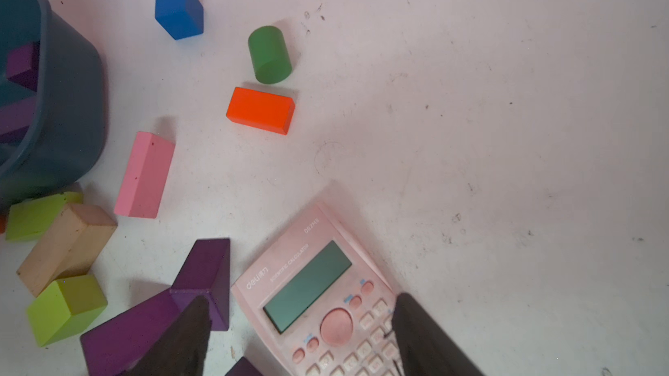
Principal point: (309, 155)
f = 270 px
To reach the pink bar, what x, y, z offset in millimeters should be added to the fingertip position? Axes are the camera's: x right, y down, z forward.
Answer:
(-120, -36, 115)
Estimate the pink calculator's position minus the fingertip point, component-wise along the camera axes x right, y down, z forward, in millimeters.
Answer:
(9, 30, 80)
How far is the purple wedge from the fingertips along the camera's axes (x right, y down, z forward)? Express x, y, z in millimeters as the signed offset from the fingertips to it.
Answer:
(-112, 60, 90)
